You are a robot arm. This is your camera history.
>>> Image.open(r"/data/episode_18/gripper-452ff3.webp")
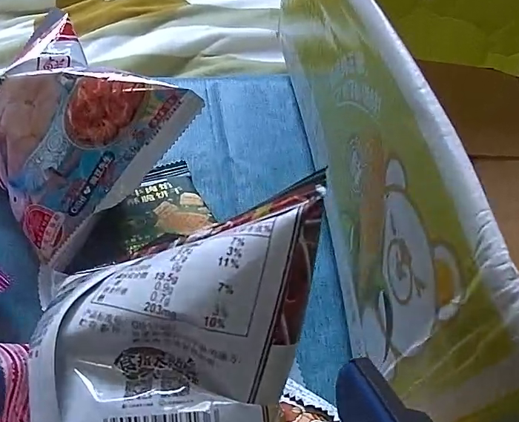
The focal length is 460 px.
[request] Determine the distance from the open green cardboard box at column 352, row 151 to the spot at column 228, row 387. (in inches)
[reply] 4.8
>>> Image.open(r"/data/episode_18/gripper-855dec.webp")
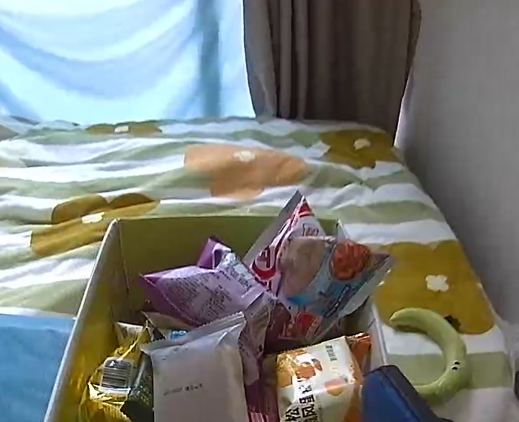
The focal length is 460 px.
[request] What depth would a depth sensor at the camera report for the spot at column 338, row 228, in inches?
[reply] 19.1
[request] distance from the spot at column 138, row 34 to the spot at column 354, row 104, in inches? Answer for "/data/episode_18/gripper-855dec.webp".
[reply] 31.3
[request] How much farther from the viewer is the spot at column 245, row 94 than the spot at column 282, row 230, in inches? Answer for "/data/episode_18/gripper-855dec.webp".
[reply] 48.6
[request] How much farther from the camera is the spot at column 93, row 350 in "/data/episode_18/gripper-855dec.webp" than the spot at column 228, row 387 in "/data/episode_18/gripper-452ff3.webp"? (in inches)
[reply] 10.6
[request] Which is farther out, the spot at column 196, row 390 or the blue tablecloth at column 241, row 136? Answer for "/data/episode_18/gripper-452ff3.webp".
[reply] blue tablecloth at column 241, row 136
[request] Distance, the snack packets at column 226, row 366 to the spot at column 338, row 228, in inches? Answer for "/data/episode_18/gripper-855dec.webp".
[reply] 9.2
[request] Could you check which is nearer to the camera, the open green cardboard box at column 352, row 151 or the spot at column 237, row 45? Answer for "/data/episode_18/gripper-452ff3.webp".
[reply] open green cardboard box at column 352, row 151
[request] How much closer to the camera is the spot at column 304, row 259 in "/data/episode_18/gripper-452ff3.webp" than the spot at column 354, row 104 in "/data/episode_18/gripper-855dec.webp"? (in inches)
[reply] 57.8
